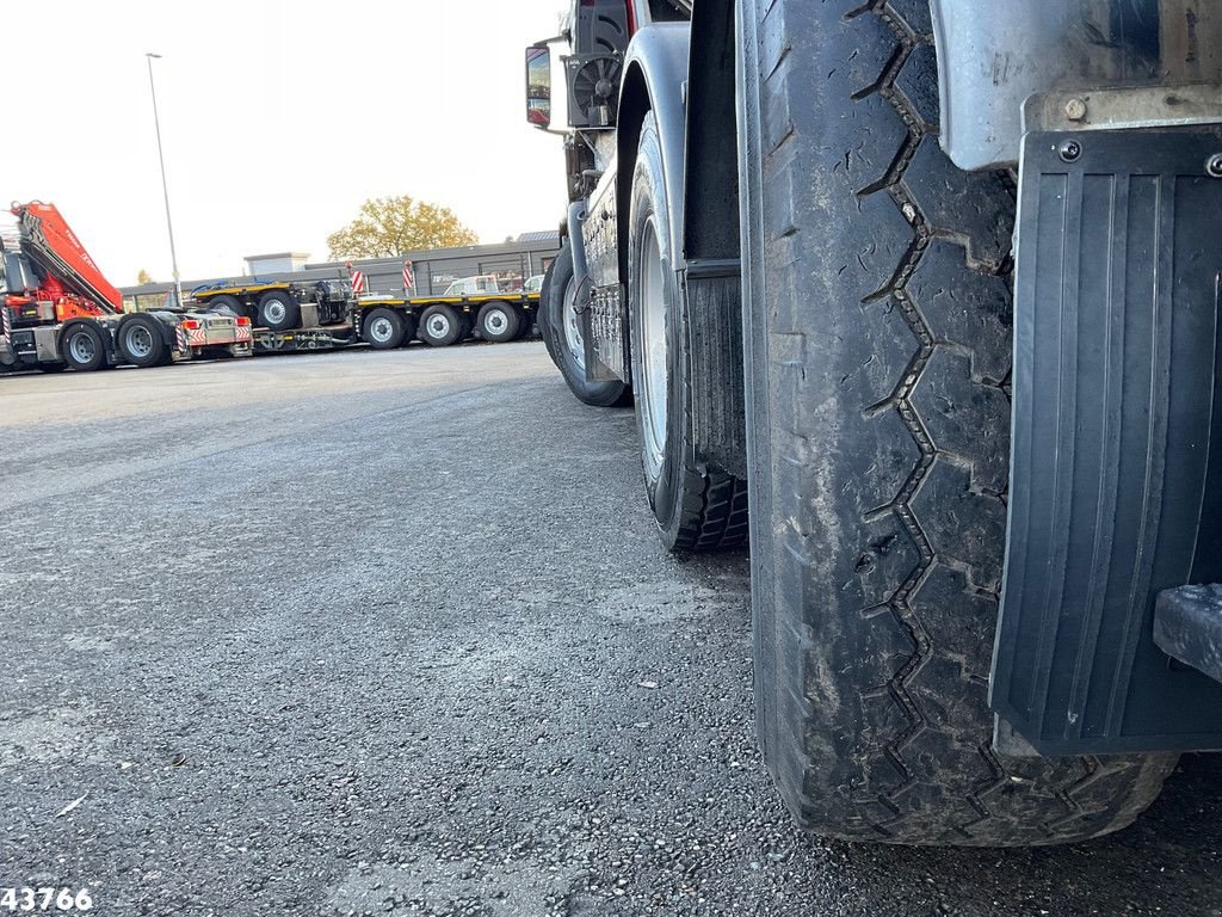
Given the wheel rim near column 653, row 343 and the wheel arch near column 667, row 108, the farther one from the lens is the wheel rim.
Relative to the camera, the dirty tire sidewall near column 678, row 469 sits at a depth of 268 centimetres.
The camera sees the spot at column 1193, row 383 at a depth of 209 centimetres.
